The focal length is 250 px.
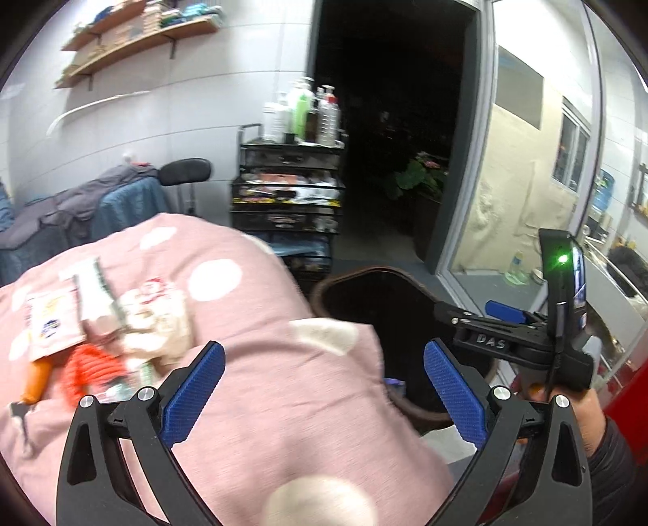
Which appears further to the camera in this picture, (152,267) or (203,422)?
(152,267)

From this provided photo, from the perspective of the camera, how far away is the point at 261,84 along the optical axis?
94.7 centimetres

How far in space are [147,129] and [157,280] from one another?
1.334 meters

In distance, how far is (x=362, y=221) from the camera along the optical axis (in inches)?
97.91

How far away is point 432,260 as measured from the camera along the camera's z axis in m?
1.697

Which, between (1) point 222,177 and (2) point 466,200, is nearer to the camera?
(1) point 222,177

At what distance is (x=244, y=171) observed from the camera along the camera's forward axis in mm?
740

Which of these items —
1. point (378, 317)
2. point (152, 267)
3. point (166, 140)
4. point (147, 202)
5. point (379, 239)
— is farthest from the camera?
point (379, 239)

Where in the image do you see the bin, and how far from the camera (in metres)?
(389, 291), 0.486 metres

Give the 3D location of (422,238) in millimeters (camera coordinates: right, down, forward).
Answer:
(833, -288, 1997)

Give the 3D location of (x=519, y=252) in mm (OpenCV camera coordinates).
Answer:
(1629, -164, 1613)

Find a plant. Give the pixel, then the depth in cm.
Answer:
[417,178], 183.4 cm

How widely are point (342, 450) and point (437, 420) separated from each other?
0.142 meters

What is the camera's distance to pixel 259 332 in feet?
0.681

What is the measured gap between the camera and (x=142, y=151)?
3.353ft

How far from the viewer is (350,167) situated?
3327mm

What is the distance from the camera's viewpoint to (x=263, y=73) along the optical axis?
36.01 inches

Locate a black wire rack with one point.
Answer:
(288, 198)

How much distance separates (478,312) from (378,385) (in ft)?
4.353

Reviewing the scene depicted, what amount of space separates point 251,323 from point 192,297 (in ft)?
0.313
